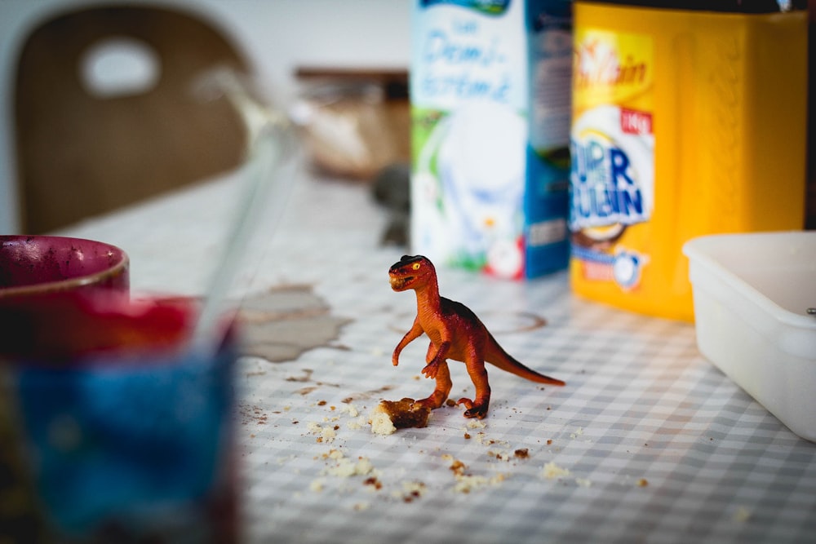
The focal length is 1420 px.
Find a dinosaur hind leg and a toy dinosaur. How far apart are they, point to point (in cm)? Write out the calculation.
Dinosaur hind leg: pixel (481, 390), depth ≈ 50.9 cm
Toy dinosaur: pixel (452, 338), depth ≈ 49.5 cm
Difference across the image ≈ 2.2 cm
Depth difference = 50.9 - 49.5 = 1.4 cm
Total distance = √(difference across the image² + depth difference²) = √(2.2² + 1.4²) = 2.6 cm
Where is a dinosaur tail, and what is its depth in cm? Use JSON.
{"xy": [514, 364], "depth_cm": 52.1}
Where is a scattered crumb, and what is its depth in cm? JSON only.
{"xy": [398, 416], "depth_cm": 49.9}
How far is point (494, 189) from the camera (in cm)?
66.4
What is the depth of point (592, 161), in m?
0.626
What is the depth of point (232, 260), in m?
0.363
